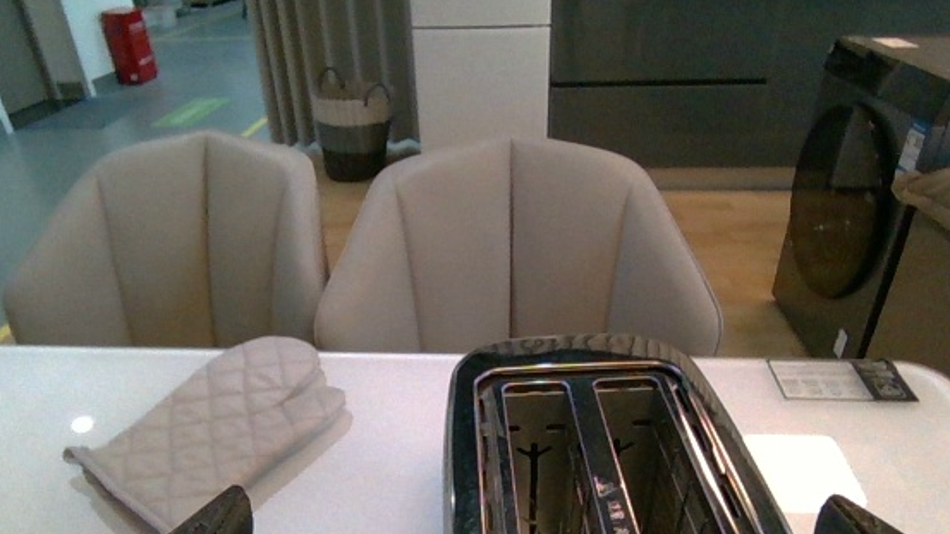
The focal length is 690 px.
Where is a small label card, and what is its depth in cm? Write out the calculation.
Pixel: (863, 380)
Edge pixels: (775, 378), (904, 381)
Apparent span = sqrt((904 - 775)^2 + (381 - 378)^2) = 129 px
Real span ≈ 13.5 cm
Depth = focal length * real span / apparent span = 690 * 13.5 / 129 = 72.2 cm
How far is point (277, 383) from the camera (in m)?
0.692
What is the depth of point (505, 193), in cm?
90.8
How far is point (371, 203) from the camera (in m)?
0.875
